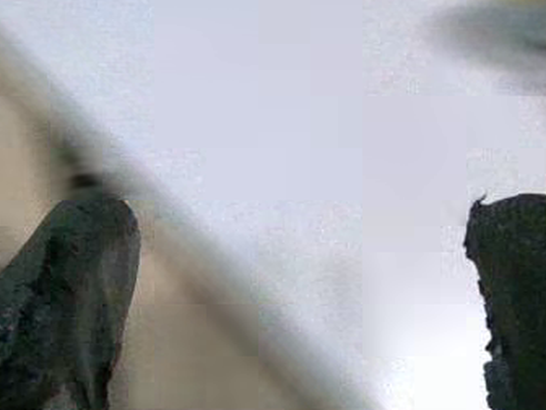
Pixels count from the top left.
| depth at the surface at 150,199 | 0.294 m |
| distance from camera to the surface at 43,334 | 0.067 m |
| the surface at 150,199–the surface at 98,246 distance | 0.212 m |
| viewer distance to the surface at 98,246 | 0.084 m |
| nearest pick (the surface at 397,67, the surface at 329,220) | the surface at 329,220 |
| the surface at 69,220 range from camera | 0.084 m |
